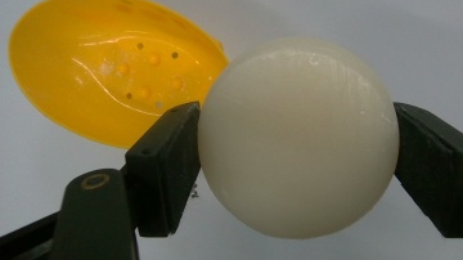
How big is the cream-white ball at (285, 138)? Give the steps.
Actual size ≈ 5.7 cm
Edges: (198, 138), (398, 138)
Size in pixels = 398 − 198 = 200 px
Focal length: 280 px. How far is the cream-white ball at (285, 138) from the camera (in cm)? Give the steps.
Depth = focal length × actual size ÷ size in pixels = 280 × 5.7 ÷ 200 = 8.0 cm
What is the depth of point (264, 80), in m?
0.07
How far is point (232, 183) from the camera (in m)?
0.08
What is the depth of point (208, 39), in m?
0.14
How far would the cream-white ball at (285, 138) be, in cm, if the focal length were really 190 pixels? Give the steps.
Depth = focal length × actual size ÷ size in pixels = 190 × 5.7 ÷ 200 = 5.4 cm
